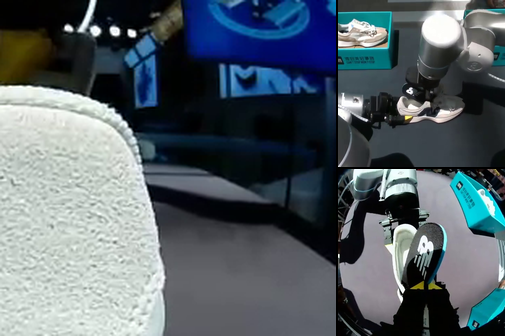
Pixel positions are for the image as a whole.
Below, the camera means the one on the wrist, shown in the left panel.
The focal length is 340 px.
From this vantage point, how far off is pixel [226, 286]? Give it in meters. 0.262 m
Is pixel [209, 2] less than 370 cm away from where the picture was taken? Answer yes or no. yes
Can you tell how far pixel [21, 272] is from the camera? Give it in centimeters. 5.4 cm
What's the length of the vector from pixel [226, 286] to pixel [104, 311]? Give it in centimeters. 22.3 cm
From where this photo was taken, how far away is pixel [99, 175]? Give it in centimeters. 6.4 cm
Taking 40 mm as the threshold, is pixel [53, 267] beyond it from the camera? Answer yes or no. yes
